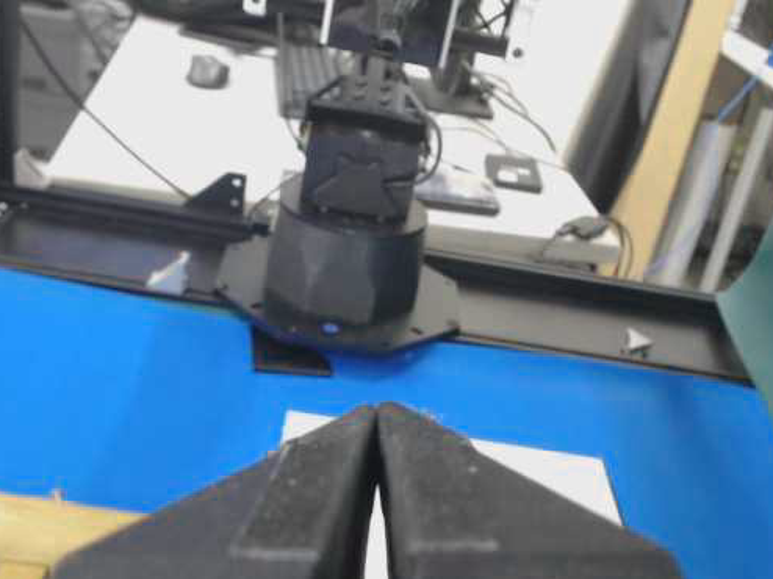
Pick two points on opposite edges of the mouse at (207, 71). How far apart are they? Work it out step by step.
Physical size ≈ 6.0 cm
Edge pixels: (186, 71), (229, 71)
Size in the image = 229 - 186 = 43 px
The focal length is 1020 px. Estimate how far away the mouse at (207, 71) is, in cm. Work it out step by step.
Depth = focal length × physical size / size in the image = 1020 × 6.0 / 43 = 142.3 cm
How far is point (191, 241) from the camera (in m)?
0.912
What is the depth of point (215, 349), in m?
0.742
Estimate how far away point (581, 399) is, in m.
0.774
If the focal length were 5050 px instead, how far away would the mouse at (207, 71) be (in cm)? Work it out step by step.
Depth = focal length × physical size / size in the image = 5050 × 6.0 / 43 = 704.7 cm
